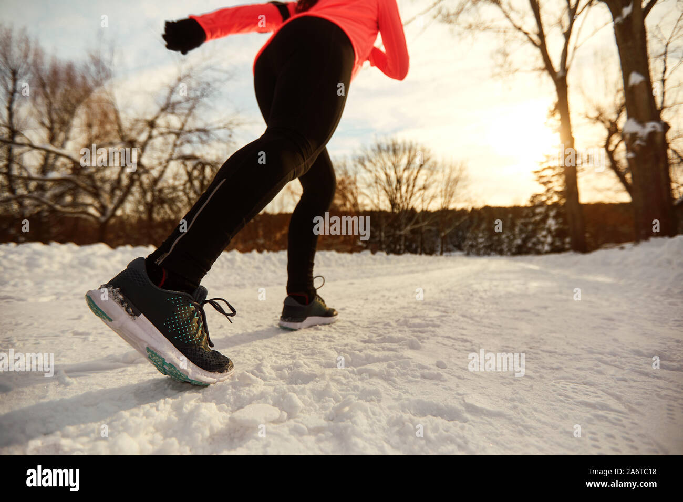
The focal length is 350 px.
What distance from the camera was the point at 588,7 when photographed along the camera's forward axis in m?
8.09

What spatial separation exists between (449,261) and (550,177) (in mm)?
16074

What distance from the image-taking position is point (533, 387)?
3.25 ft

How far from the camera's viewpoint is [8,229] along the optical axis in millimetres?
7371

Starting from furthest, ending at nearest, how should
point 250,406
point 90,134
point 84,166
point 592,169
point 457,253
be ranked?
1. point 457,253
2. point 592,169
3. point 90,134
4. point 84,166
5. point 250,406

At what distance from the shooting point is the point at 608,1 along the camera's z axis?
20.1ft

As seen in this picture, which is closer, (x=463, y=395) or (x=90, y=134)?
(x=463, y=395)

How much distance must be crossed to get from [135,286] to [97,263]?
4799mm

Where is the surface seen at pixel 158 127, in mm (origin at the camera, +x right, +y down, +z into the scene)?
(-4514, -3046, 8578)

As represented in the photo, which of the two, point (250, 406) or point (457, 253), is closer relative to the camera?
point (250, 406)

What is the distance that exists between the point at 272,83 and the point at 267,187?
0.73 metres

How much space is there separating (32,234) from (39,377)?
29.8ft

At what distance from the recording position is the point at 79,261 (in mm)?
4766

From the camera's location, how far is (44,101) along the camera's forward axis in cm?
985

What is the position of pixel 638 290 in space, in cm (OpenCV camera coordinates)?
(264, 35, 309)

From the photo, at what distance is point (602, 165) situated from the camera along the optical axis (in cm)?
1767

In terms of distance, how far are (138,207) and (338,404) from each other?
8.91 metres

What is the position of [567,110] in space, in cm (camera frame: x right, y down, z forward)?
(622, -387, 956)

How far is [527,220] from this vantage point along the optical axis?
26219mm

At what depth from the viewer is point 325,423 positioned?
79 centimetres

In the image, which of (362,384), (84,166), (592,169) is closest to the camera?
(362,384)

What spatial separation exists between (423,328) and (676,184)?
19.7 m

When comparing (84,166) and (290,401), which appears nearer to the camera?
(290,401)
